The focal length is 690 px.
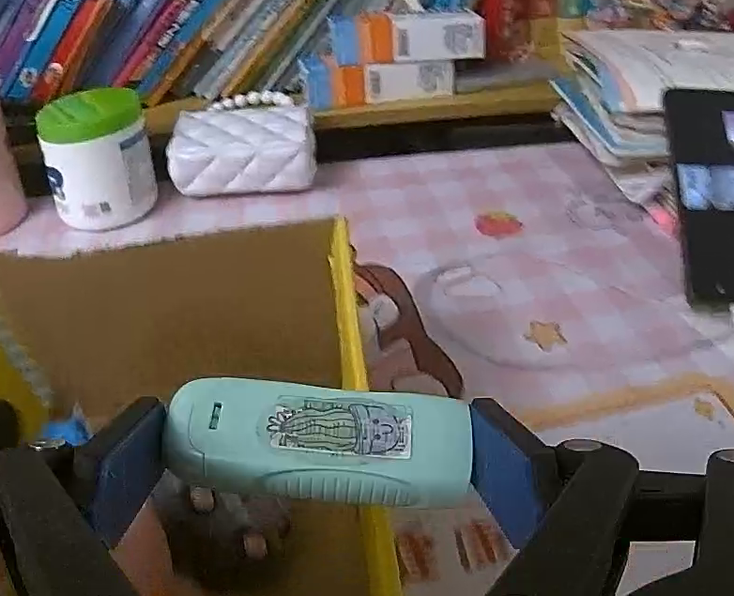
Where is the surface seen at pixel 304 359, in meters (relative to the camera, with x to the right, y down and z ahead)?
(-0.032, 0.033, 0.367)

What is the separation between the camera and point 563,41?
75.9 cm

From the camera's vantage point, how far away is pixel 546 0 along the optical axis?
715 millimetres

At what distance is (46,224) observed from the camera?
0.573m

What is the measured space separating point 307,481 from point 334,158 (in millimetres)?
564

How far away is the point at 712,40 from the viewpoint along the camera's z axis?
561 millimetres

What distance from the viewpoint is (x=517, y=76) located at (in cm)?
69.5

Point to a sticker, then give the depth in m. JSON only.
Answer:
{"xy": [316, 441], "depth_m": 0.126}

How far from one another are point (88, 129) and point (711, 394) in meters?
0.482

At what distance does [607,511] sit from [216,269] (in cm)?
27.6

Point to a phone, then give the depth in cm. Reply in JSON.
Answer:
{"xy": [721, 193], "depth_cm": 43.4}

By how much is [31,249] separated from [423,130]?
38.6 centimetres

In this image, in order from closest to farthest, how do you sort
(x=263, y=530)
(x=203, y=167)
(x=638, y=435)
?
(x=263, y=530), (x=638, y=435), (x=203, y=167)

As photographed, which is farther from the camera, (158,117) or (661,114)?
(158,117)

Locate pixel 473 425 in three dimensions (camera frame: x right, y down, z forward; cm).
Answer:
(2.0, 2.4, 13.1)

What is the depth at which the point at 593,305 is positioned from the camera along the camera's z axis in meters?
0.456

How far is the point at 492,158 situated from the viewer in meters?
0.648

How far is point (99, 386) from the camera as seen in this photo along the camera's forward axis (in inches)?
14.41

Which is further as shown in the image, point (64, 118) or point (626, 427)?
point (64, 118)
